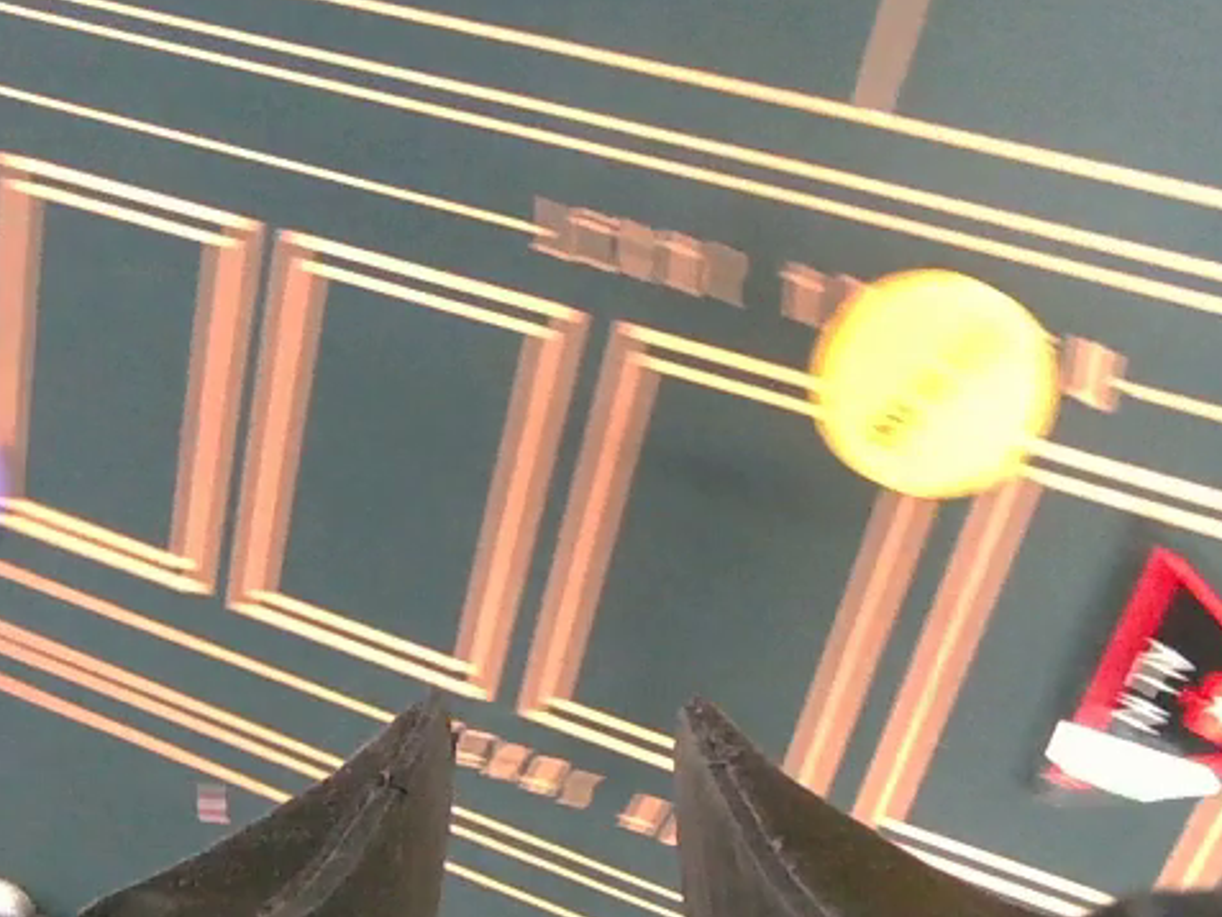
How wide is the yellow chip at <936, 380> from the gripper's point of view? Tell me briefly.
About 5.3 cm, judging by the image.
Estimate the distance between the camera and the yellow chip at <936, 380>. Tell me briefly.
Estimated at 22.4 cm.
